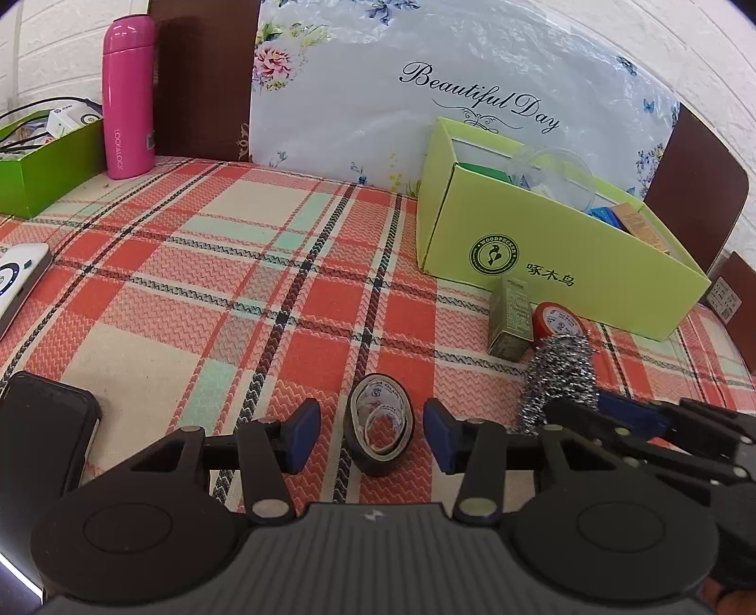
Prompt: If the arm must grab whichever item is horizontally nearer the left edge of the image, which does it take, the black tape roll or the pink bottle at x=130, y=92?
Response: the pink bottle

Prompt: Would a coin placed midway between the black tape roll and the pink bottle at x=130, y=92 be on the right of the pink bottle at x=130, y=92 in the photo?
Response: yes

Prompt: Suppose you skip the pink bottle at x=130, y=92 except when it is nearer the camera than the black tape roll. Do you skip the pink bottle at x=130, y=92?
Response: yes

